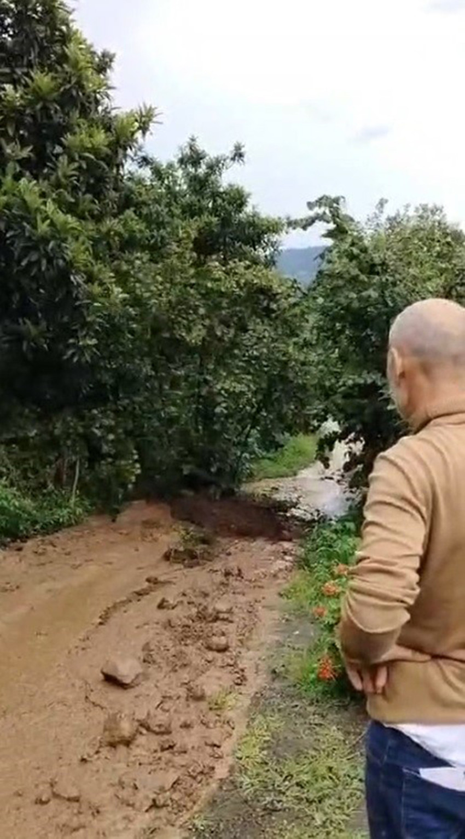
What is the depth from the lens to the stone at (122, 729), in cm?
430.5
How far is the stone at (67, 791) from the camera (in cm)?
385.4
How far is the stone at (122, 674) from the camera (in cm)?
493.4
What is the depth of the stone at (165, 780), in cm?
391.4
